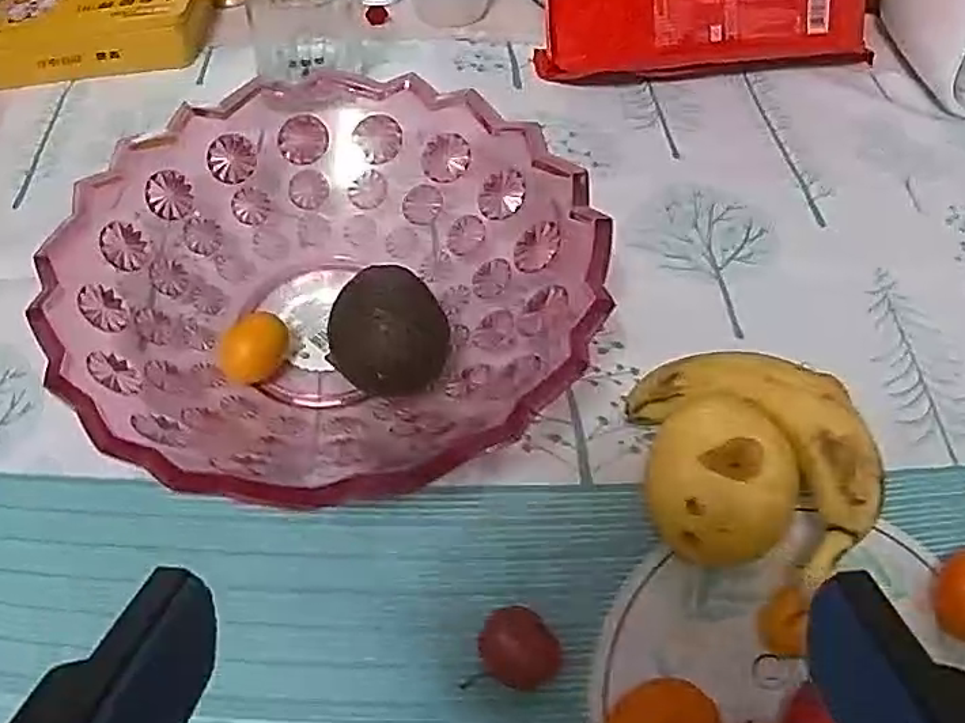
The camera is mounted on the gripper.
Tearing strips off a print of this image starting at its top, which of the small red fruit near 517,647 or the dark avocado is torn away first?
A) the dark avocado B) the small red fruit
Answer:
A
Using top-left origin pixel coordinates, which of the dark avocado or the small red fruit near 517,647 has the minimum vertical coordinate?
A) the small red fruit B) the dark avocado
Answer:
B
